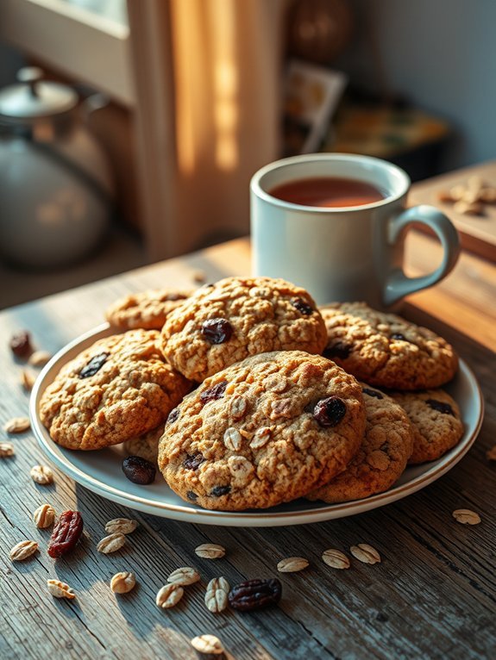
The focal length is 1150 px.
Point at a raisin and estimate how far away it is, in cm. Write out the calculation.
Location: (255, 594)
Opposite edges: (229, 600), (281, 588)
Size in the image = √((281 − 229)² + (600 − 588)²) = 53 px
True size ≈ 2.2 cm
Distance = focal length × true size / size in the image = 1150 × 2.2 / 53 = 47.7 cm
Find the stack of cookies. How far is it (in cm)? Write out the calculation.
Location: (260, 395)
Opposite edges: (53, 384), (457, 408)
Size in the image = √((457 − 53)² + (408 − 384)²) = 405 px
True size ≈ 18.1 cm
Distance = focal length × true size / size in the image = 1150 × 18.1 / 405 = 51.4 cm
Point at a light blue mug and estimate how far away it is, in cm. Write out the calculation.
Location: (343, 233)
Opposite edges: (250, 210), (455, 260)
Size in the image = √((455 − 250)² + (260 − 210)²) = 211 px
True size ≈ 11.4 cm
Distance = focal length × true size / size in the image = 1150 × 11.4 / 211 = 62.1 cm
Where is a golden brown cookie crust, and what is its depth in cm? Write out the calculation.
Location: (262, 432)
Opposite edges: (162, 471), (361, 392)
Size in the image = √((361 − 162)² + (471 − 392)²) = 214 px
True size ≈ 9.0 cm
Distance = focal length × true size / size in the image = 1150 × 9.0 / 214 = 48.4 cm
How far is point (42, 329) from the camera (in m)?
0.661
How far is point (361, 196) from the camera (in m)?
0.649
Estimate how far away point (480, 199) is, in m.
0.760
